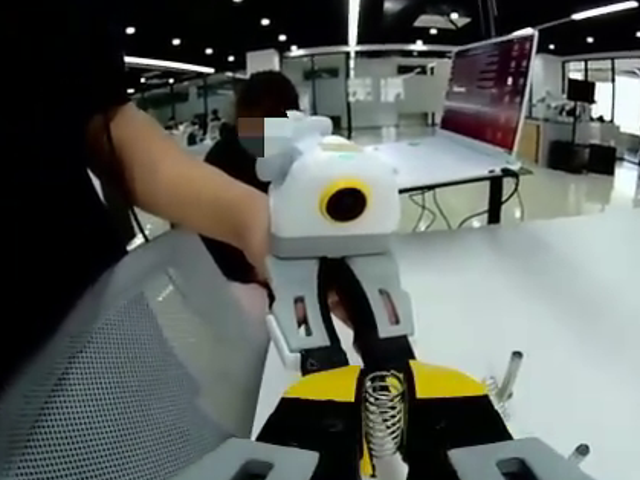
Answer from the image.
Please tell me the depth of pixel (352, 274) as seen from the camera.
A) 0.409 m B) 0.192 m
B
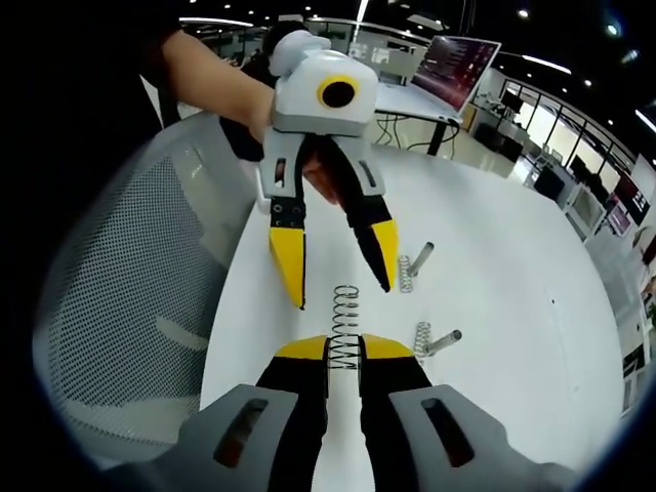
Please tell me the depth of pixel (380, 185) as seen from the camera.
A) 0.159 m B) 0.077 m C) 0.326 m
A
